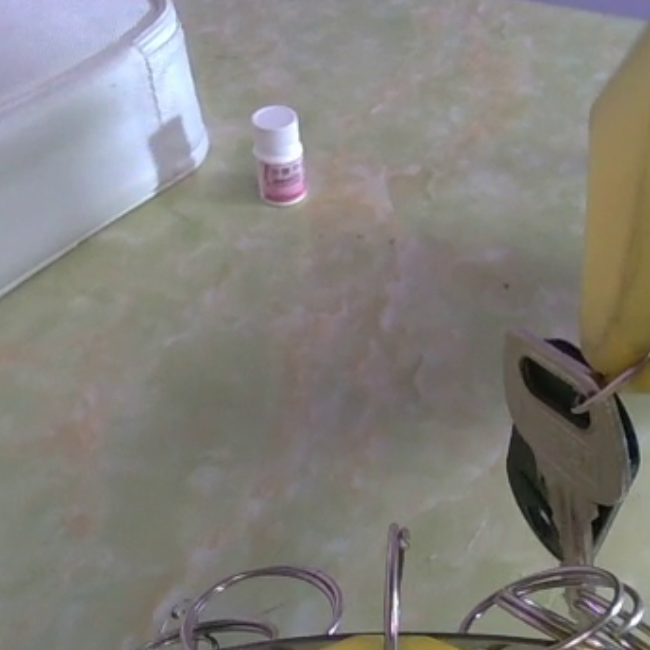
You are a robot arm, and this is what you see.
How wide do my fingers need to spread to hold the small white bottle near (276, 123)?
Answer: Approximately 2.6 centimeters.
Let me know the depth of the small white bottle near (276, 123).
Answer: Approximately 40.9 centimeters.
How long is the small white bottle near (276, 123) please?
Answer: Approximately 5.6 centimeters.
